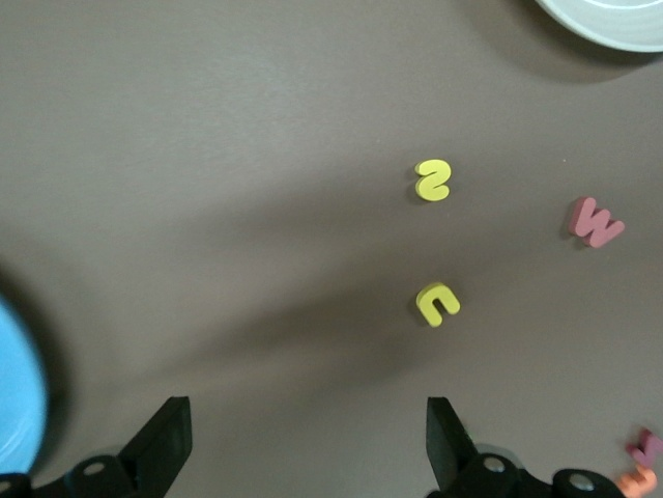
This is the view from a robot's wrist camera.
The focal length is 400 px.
**Left of the end effector or right of it, where's the blue plate at 24,398?**
Left.

**fingertips to the blue plate at 24,398, forward component along the gripper's axis only? Report lengths in centimeters.**
6.6 centimeters.

